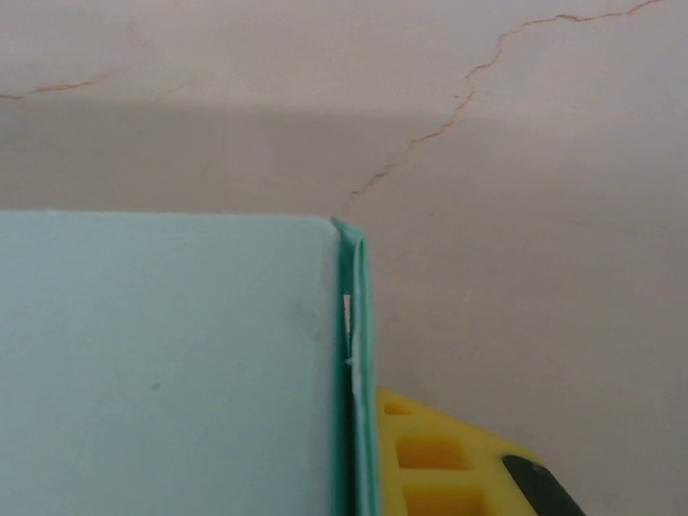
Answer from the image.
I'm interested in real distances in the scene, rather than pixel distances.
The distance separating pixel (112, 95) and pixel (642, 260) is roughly 8.0 in.
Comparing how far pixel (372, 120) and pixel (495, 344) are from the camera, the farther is pixel (372, 120).
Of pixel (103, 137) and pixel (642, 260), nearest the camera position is pixel (642, 260).
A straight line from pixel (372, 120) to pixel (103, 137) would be 4.1 in long.
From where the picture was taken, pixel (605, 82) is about 6.0 in away.
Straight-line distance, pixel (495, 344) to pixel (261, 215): 3.5 in.
